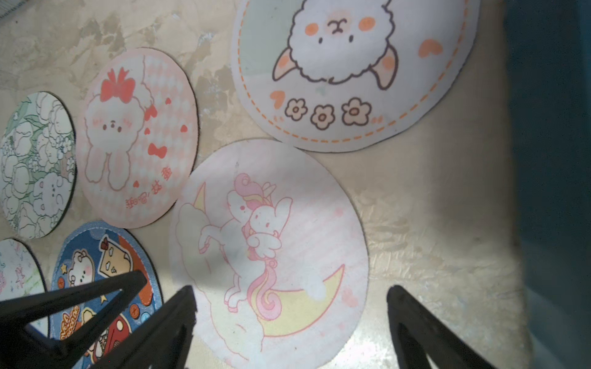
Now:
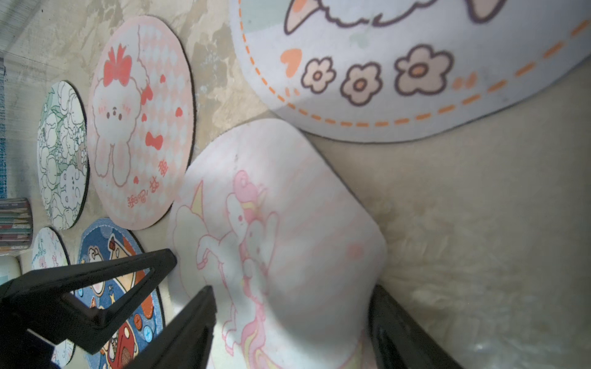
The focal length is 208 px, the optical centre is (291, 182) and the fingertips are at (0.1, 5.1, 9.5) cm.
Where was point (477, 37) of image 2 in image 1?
[382, 96]
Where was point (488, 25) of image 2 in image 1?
[386, 91]
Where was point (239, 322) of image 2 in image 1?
[243, 283]
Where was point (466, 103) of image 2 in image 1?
[378, 131]
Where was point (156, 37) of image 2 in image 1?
[162, 67]
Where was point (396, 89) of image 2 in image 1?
[342, 121]
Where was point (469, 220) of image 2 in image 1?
[383, 195]
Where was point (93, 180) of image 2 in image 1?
[82, 186]
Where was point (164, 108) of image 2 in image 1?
[169, 125]
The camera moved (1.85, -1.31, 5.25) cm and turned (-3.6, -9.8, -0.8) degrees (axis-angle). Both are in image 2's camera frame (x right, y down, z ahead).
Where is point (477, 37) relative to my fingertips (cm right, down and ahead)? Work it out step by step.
In image 1: (382, 96)
Lens distortion: small
Without the rotation = (382, 96) rotated by (3.6, 9.8, 0.8) degrees = (434, 72)
Parallax in x = 434 - 477 = -43 px
Pixels from centre = 434 - 291 = 143 px
Depth = (focal length * move right - pixels from centre * move ahead) / parallax = (208 * 1.85 - 143 * 5.25) / (-43) = (384.8 - 750.75) / (-43) = -365.95 / (-43) = 8.5 cm
Right of the camera ≈ 7.6 cm
Down from the camera ≈ -5.6 cm
From the fingertips = (right, down, depth) - fingertips = (7.6, -5.6, 8.5) - (0.1, 5.1, 9.5) = (7.5, -10.7, -1.0) cm
Would the fingertips close on that exact spot? no
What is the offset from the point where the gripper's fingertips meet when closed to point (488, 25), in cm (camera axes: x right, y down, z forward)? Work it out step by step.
In image 1: (386, 91)
Lens distortion: small
Without the rotation = (386, 91) rotated by (3.6, 9.8, 0.8) degrees = (439, 66)
Parallax in x = 439 - 488 = -49 px
Pixels from centre = 439 - 291 = 148 px
Depth = (focal length * move right - pixels from centre * move ahead) / parallax = (208 * 1.85 - 148 * 5.25) / (-49) = (384.8 - 777) / (-49) = -392.2 / (-49) = 8.0 cm
Right of the camera ≈ 7.6 cm
Down from the camera ≈ -5.7 cm
From the fingertips = (right, down, depth) - fingertips = (7.6, -5.7, 8.0) - (0.1, 5.1, 9.5) = (7.5, -10.8, -1.5) cm
Would the fingertips close on that exact spot? no
